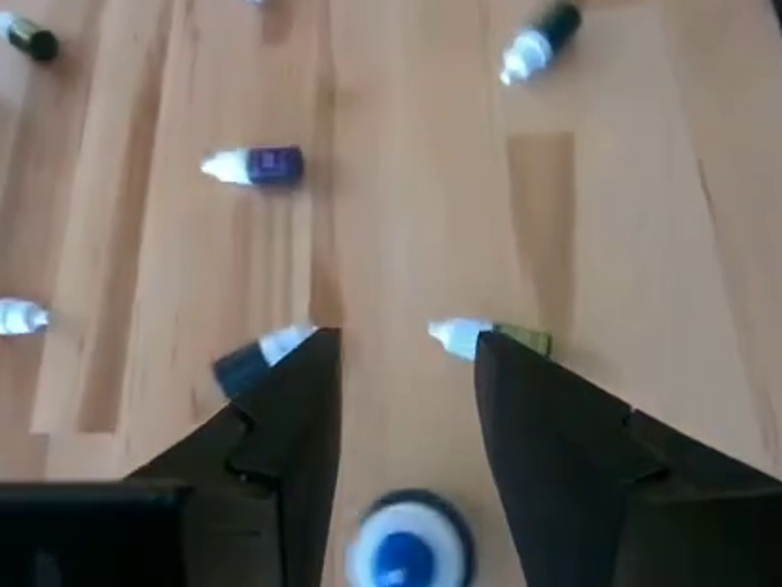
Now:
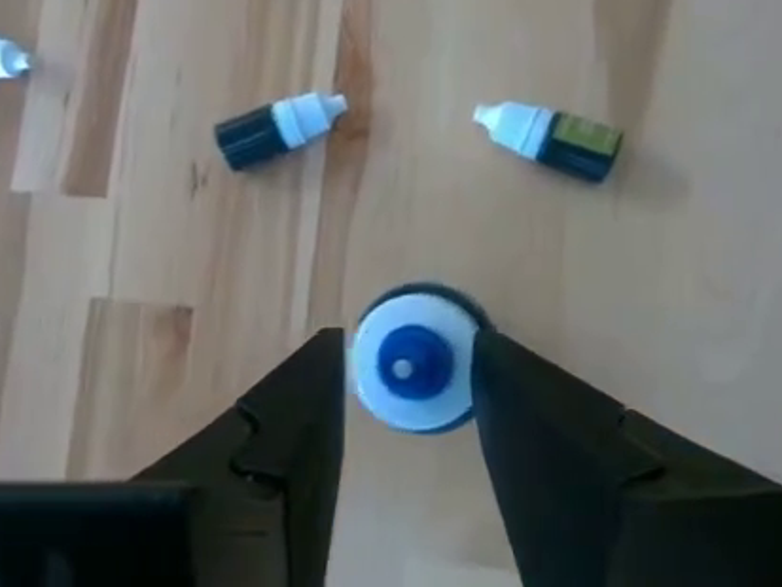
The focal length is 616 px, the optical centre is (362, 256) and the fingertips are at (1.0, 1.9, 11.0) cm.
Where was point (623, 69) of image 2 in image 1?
[546, 276]
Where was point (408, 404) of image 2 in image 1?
out of view
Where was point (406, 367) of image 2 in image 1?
[397, 576]
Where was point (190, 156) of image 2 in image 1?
[189, 386]
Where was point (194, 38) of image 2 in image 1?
[188, 285]
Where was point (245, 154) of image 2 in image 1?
[238, 383]
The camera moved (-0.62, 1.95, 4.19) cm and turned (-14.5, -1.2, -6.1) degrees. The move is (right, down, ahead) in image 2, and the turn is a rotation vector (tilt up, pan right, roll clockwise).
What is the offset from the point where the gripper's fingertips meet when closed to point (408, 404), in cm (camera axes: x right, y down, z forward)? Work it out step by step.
In image 1: out of view, so can't triangulate
Depth by eye: about 11.2 cm
Right of the camera = (x - centre x) * depth / focal length = (408 - 362) * 11.2 / 616 = 0.8 cm
Down from the camera = (y - centre y) * depth / focal length = (404 - 256) * 11.2 / 616 = 2.7 cm
Offset = (right, down, depth) - fingertips = (0.8, 2.7, 11.2) - (1.0, 1.9, 11.0) = (-0.2, 0.8, 0.2) cm
If I closed now, would that point be between the fingertips? yes
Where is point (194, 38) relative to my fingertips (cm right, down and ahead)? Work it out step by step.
In image 1: (188, 285)
Lens distortion: small
With the camera's turn undone = (188, 285) rotated by (14.5, 1.2, 6.1) degrees = (204, 109)
Shift in y = 109 - 38 = 71 px
Pixels from centre = 109 - 256 = -147 px
Depth = (focal length * move down - pixels from centre * move ahead) / shift = (616 * 1.95 - (-147) * 4.19) / 71 = (1201.2 - (-615.93)) / 71 = 1817.13 / 71 = 25.6 cm
Right of the camera = (x - centre x) * depth / focal length = (194 - 362) * 25.6 / 616 = -7.0 cm
Down from the camera = (y - centre y) * depth / focal length = (38 - 256) * 25.6 / 616 = -9.1 cm
Offset = (right, down, depth) - fingertips = (-7.0, -9.1, 25.6) - (1.0, 1.9, 11.0) = (-8.0, -11.0, 14.6) cm
If I closed now, would that point be between the fingertips? no
